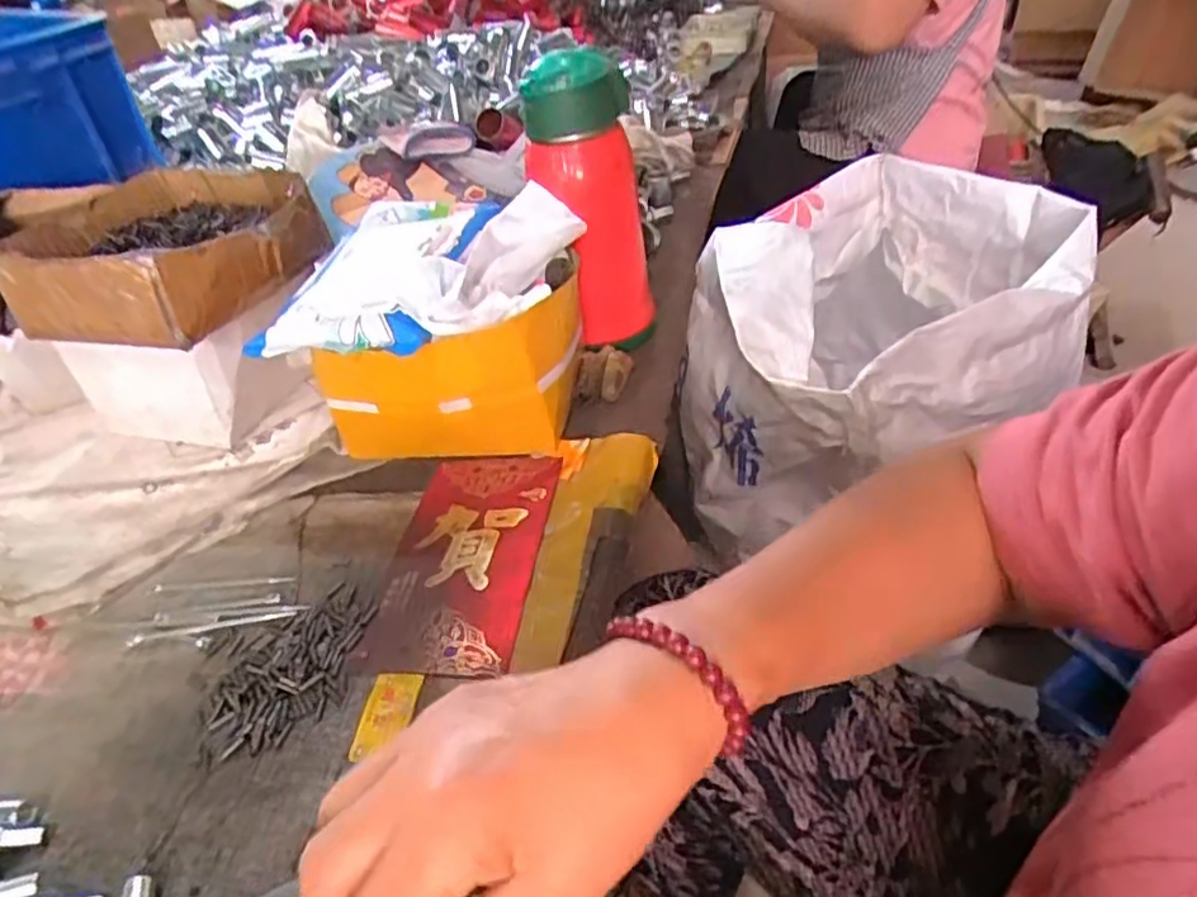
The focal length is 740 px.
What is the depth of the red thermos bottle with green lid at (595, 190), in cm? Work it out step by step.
Endpoints: (566, 48), (603, 347)
Physical span ≈ 21.9 cm
Span in pixels = √((603 − 566)² + (347 − 48)²) = 301 px
Depth = focal length × physical span / span in pixels = 740 × 21.9 / 301 = 53.8 cm
